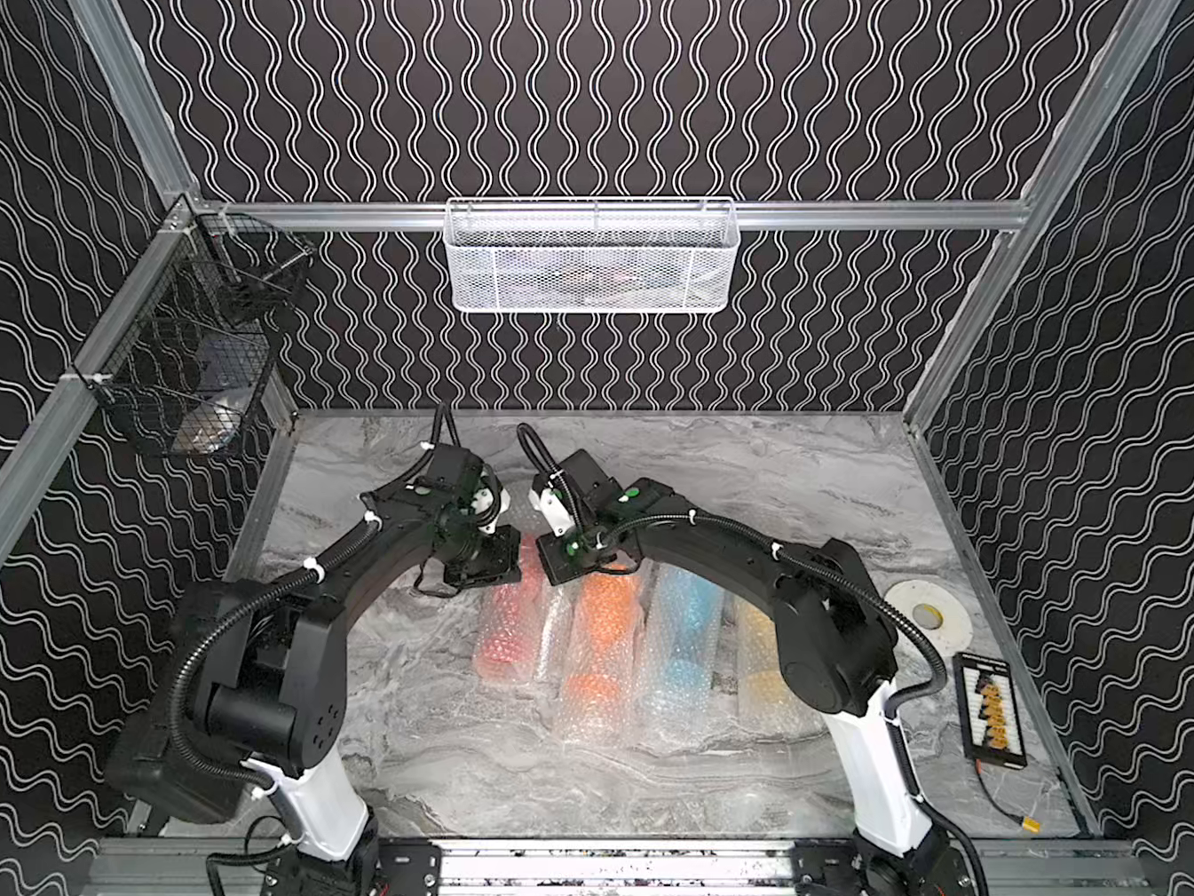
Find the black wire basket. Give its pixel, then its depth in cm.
(182, 361), 95.4 cm
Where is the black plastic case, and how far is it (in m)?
(172, 765), 0.667 m
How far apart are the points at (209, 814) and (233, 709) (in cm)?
38.5
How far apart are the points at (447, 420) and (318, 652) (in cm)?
43.7
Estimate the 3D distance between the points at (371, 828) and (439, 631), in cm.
31.1
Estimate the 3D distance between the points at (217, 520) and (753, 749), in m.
0.86
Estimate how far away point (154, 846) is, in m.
0.80
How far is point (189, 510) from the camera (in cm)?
96.7
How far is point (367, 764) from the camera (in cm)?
84.4
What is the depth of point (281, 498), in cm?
111.4
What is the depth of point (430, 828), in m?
0.80
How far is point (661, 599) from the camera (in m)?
0.91
